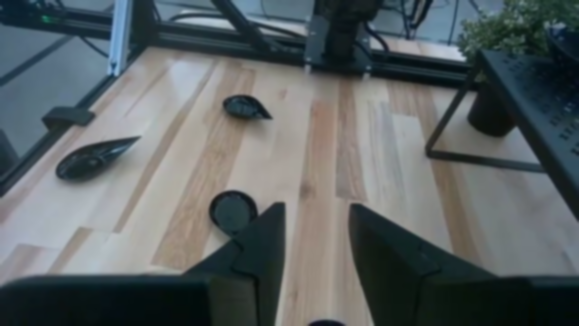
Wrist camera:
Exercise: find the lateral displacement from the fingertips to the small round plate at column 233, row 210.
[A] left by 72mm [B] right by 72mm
A

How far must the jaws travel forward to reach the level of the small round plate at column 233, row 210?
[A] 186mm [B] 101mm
A

